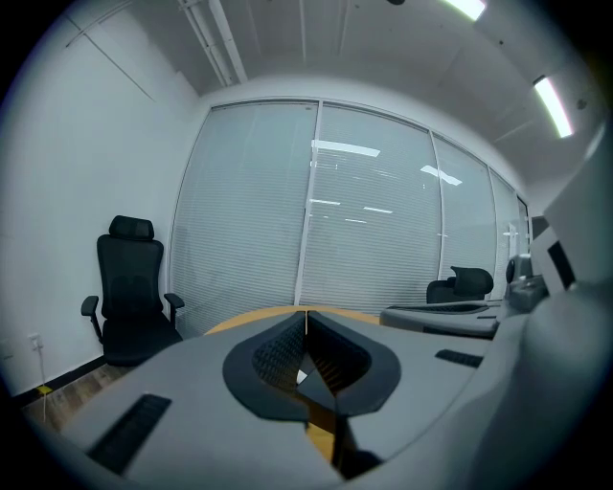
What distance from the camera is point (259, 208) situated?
89.9 cm

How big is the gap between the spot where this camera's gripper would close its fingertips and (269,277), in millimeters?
822

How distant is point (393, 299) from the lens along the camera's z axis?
0.868 m

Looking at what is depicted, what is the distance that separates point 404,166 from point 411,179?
0.117 m

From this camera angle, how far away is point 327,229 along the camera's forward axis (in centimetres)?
88.8

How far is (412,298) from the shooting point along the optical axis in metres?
0.868

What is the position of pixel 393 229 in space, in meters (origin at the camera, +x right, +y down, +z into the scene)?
(0.589, -0.096, 0.887)

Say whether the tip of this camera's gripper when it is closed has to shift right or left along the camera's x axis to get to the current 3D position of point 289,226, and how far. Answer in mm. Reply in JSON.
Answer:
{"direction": "left", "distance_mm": 108}

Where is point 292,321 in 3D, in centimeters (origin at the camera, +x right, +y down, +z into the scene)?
(-0.9, 5.3, 9.2)

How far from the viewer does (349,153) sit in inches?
35.73

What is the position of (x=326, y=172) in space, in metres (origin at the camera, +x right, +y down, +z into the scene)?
(0.136, -0.472, 0.902)

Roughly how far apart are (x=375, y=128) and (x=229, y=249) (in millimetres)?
1443

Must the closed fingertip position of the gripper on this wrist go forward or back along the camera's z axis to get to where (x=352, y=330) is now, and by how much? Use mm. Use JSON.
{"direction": "back", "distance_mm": 35}

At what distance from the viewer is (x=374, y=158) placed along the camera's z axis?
2.973 feet

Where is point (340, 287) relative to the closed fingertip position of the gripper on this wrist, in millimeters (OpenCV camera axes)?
(210, 225, 763)

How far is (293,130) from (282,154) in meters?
0.235

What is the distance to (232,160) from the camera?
915 mm

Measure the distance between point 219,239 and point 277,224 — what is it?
1.355ft

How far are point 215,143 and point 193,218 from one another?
2.112 ft

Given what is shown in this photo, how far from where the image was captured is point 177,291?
889 mm

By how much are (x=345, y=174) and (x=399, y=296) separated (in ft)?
3.014

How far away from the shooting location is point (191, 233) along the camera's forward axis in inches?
35.43
